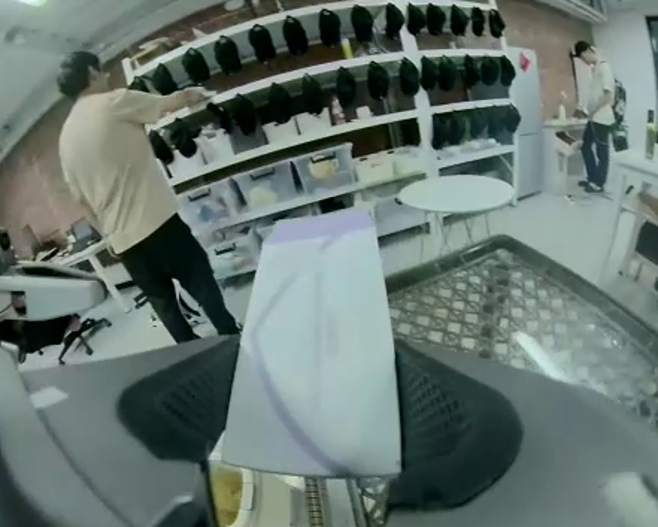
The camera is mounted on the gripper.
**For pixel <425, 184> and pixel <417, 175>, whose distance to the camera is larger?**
pixel <417, 175>

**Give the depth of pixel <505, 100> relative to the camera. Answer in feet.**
4.2

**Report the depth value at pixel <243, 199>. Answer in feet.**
5.2

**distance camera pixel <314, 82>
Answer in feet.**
3.6

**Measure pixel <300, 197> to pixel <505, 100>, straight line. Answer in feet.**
6.2

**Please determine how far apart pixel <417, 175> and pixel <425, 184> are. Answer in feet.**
2.1

